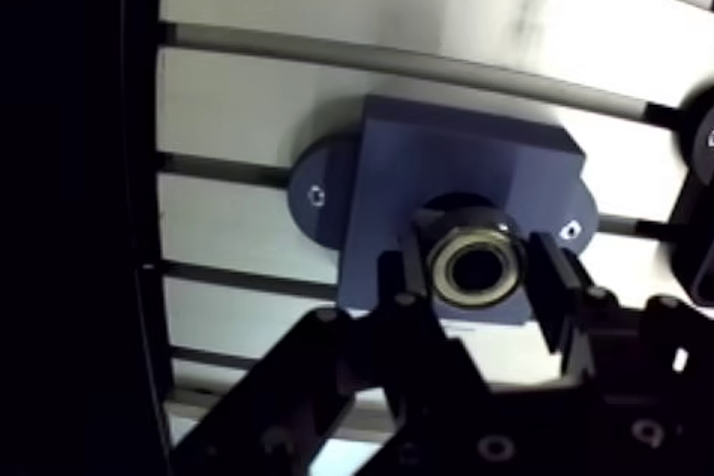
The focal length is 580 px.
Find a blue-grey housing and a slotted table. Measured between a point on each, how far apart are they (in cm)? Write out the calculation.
Blue-grey housing: at (418, 175), depth ≈ 18.6 cm
Slotted table: at (388, 20), depth ≈ 18.4 cm
Gap across the image ≈ 5.3 cm
Depth gap = 18.6 − 18.4 = 0.2 cm
Total distance = √(gap across the image² + depth gap²) = √(5.3² + 0.2²) = 5.3 cm
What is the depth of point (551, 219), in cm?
19.3
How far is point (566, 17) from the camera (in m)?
0.18
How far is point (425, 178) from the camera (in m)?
0.19
